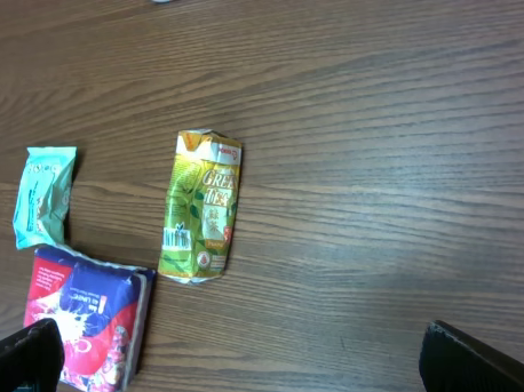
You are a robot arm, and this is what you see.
If a cloth is pulled across the picture starting from the right edge, which gets covered first: the teal packet at (42, 200) or the green packet at (205, 173)? Answer: the green packet
If your gaze crosses the photo side to side and lands on the teal packet at (42, 200) later than the green packet at (205, 173), which edge is it heading toward, right or left? Answer: left
